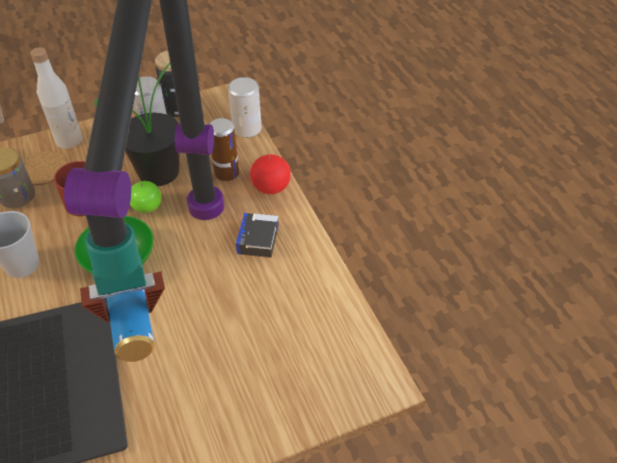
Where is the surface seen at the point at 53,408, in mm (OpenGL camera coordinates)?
(-408, -283, -1098)

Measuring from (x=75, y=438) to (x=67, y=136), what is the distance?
70.8cm

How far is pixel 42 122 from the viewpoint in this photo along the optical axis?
9.905ft

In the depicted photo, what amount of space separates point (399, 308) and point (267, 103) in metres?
1.225

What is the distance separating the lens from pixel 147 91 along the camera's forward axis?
4.803 feet

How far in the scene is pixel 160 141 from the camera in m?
1.372

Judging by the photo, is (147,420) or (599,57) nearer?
(147,420)

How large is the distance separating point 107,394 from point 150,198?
0.410 metres

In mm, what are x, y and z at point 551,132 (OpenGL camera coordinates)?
(1048, 425, -2952)

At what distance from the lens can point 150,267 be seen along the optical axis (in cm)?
130.3

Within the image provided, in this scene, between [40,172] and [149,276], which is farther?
[40,172]

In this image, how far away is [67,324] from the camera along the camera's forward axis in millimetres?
1205

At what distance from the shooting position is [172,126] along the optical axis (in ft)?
4.598

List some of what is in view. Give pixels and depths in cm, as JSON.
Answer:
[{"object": "can", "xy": [130, 326], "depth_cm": 91.6}, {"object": "coaster", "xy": [43, 166], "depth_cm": 148.3}]

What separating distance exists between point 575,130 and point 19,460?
102.77 inches

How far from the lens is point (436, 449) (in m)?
2.021

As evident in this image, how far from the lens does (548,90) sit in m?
3.147

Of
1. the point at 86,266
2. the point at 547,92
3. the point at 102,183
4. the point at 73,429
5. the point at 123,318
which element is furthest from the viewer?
the point at 547,92
